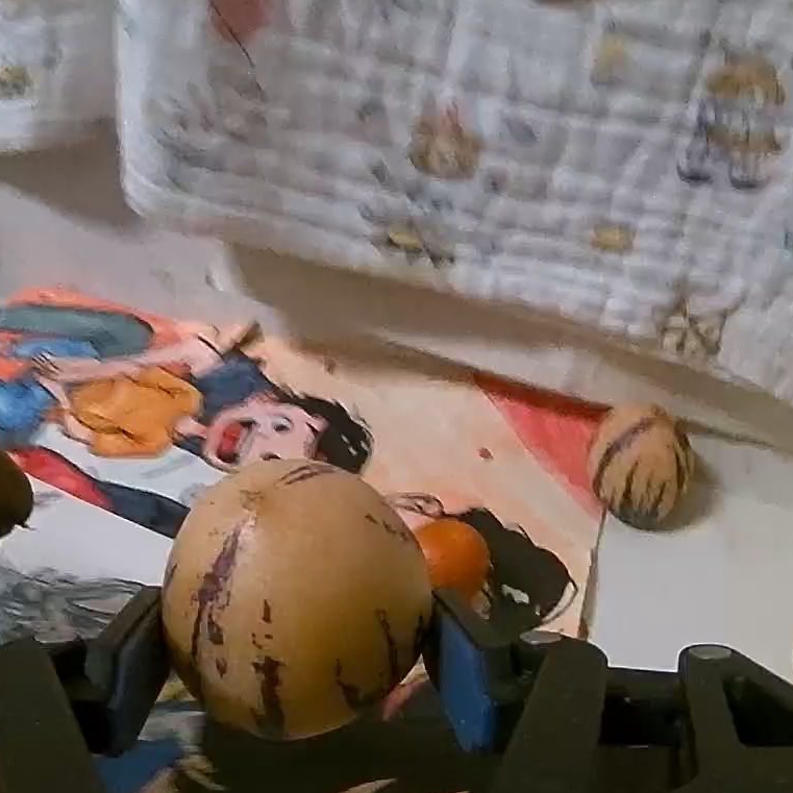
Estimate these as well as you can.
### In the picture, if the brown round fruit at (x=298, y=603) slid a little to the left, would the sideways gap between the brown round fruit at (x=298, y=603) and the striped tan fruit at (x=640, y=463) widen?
yes

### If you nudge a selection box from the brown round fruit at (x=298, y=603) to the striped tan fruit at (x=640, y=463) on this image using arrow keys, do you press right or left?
right

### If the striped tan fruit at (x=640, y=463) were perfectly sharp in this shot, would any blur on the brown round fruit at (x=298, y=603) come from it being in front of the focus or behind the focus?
in front of the focus

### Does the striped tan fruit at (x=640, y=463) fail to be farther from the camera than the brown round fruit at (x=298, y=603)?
no

